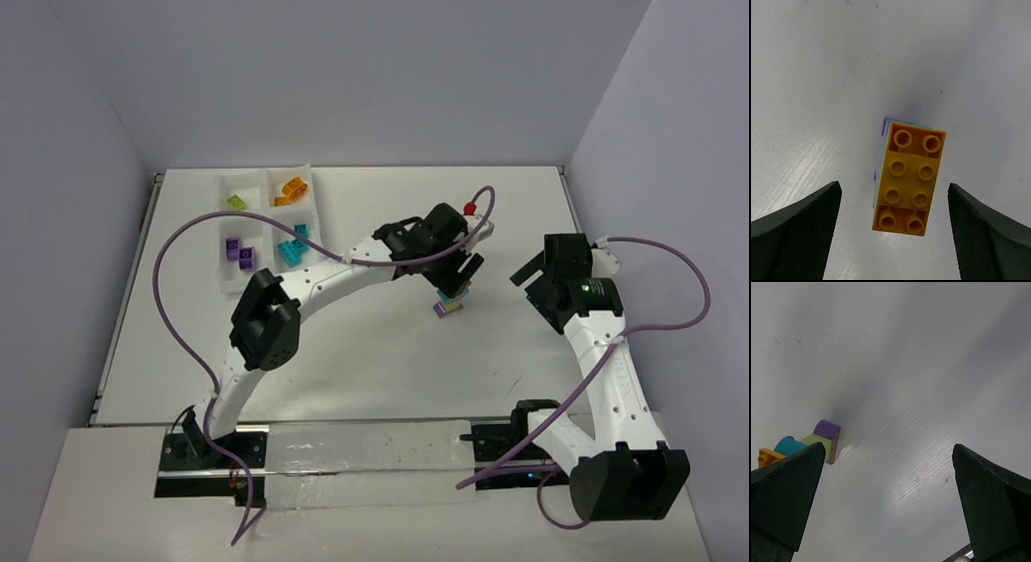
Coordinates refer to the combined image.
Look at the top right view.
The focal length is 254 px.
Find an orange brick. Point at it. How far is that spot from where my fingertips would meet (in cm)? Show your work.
Where the fingertips would meet: pixel (893, 186), depth: about 14.9 cm
Orange brick: pixel (907, 178), depth: about 13.9 cm
Ahead = object depth - fingertip depth = 13.9 - 14.9 = -1.0 cm
Right of the fingertips: about 0.8 cm
Down from the fingertips: about -0.6 cm
Distance = sqrt(ahead^2 + right^2 + down^2) = sqrt((-1.0)^2 + 0.8^2 + (-0.6)^2) = 1.4 cm
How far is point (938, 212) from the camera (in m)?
0.266
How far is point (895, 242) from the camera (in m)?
0.267
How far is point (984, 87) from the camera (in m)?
0.250
